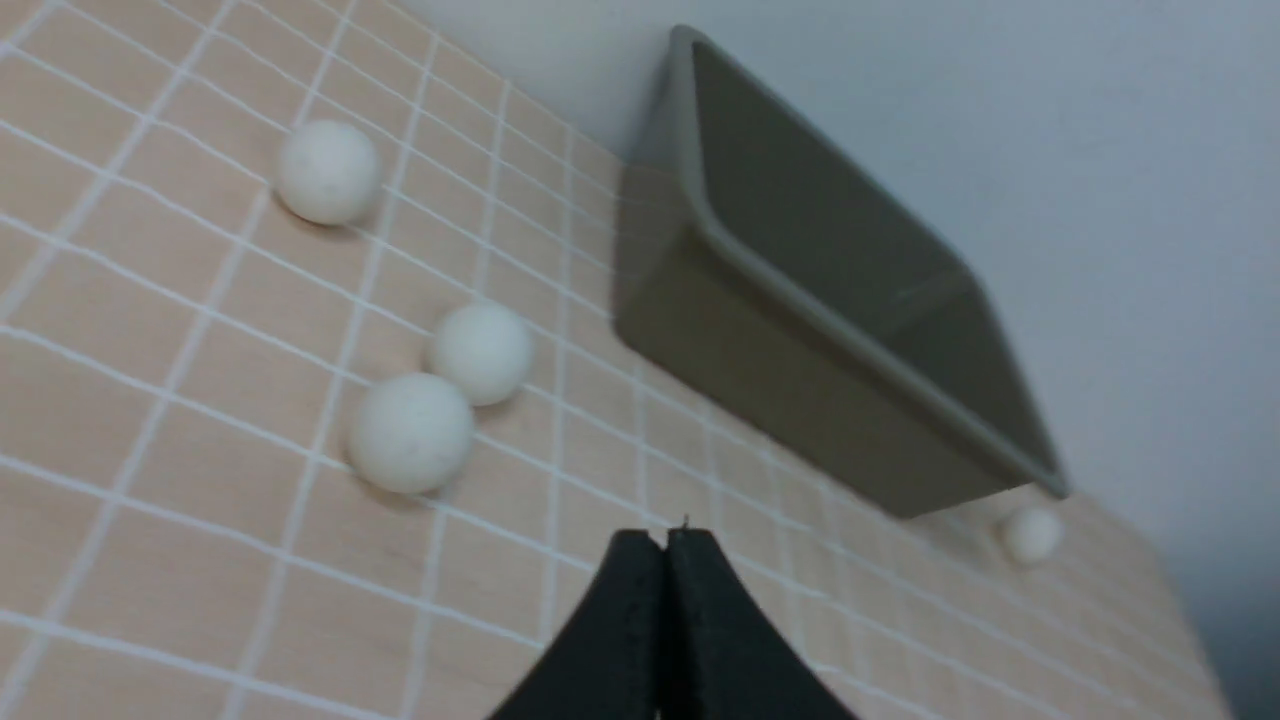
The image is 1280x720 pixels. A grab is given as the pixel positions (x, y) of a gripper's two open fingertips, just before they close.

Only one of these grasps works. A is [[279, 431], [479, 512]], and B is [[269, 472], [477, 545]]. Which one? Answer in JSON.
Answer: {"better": "A", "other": "slips"}

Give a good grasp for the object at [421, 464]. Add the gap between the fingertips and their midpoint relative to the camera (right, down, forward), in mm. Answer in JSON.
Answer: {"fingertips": [[325, 389], [451, 519]], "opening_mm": 61, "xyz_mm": [-87, 29, 309]}

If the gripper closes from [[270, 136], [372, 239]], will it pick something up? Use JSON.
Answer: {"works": true}

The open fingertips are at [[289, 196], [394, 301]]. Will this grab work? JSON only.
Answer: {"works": false, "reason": "finger_hits_object"}

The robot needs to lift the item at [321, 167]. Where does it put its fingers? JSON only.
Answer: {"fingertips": [[236, 130], [385, 252]]}

